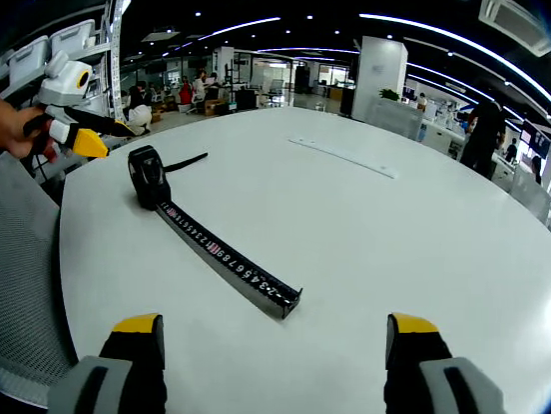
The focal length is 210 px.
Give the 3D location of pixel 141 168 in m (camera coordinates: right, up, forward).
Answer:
(-0.188, 0.056, 0.251)

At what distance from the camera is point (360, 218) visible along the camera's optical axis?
0.285 meters

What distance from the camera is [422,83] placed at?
14.243 feet

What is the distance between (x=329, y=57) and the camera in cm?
491.6

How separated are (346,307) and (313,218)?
133mm

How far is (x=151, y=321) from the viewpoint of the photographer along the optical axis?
0.273 feet

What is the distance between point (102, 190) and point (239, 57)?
637.3 centimetres

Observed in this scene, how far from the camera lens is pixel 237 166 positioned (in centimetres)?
40.2

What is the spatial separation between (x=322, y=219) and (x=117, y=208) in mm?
326

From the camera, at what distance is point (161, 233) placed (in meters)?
0.239

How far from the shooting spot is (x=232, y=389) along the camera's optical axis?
108 mm

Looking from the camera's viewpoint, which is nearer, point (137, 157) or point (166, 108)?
point (137, 157)

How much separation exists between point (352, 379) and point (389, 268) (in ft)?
0.442

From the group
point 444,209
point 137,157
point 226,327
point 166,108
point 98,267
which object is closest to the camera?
point 226,327

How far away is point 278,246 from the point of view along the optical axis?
9.19 inches

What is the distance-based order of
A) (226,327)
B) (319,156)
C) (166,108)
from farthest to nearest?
(166,108)
(319,156)
(226,327)

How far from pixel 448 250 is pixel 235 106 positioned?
188.38 inches

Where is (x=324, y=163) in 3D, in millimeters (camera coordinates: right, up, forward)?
(105, 94, 438)

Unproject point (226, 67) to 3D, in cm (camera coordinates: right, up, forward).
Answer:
(-125.2, 357.5, 445.3)

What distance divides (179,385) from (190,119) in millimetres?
4481

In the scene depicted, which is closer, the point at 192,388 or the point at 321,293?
the point at 192,388

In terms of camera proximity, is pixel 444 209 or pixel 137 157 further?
pixel 444 209

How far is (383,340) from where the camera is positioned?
141 mm
